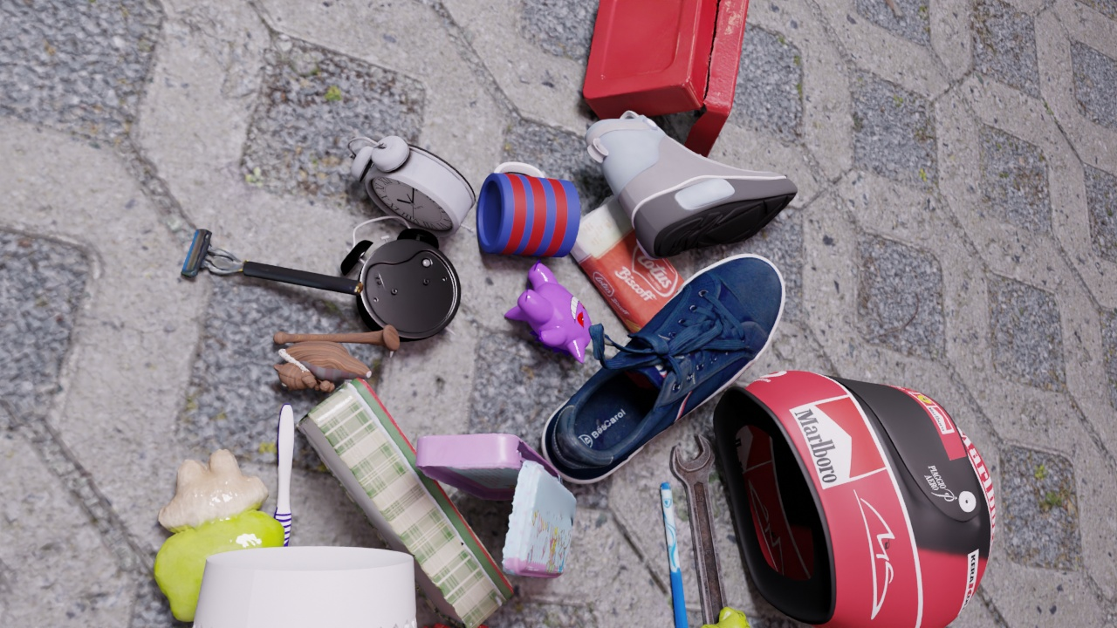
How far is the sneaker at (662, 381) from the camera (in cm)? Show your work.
Edge pixels: (541, 452), (779, 271)
Physical size across the view ≈ 27.0 cm
Size in pixels = √((779 - 541)² + (452 - 271)²) = 299 px
Focal length ≈ 800 px
Depth = focal length · physical size / size in pixels = 800 · 27.0 / 299 = 72.2 cm
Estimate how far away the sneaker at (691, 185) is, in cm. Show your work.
Edge pixels: (586, 131), (778, 214)
Physical size across the view ≈ 22.1 cm
Size in pixels = √((778 - 586)² + (214 - 131)²) = 209 px
Depth = focal length · physical size / size in pixels = 800 · 22.1 / 209 = 84.6 cm
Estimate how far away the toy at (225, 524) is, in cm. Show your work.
Edge pixels: (154, 578), (265, 485)
Physical size across the view ≈ 10.8 cm
Size in pixels = √((265 - 154)² + (578 - 485)²) = 145 px
Depth = focal length · physical size / size in pixels = 800 · 10.8 / 145 = 59.6 cm
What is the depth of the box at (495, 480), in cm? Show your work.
Edge pixels: (436, 435), (555, 577)
Physical size across the view ≈ 14.1 cm
Size in pixels = √((555 - 436)² + (577 - 435)²) = 185 px
Depth = focal length · physical size / size in pixels = 800 · 14.1 / 185 = 61.0 cm
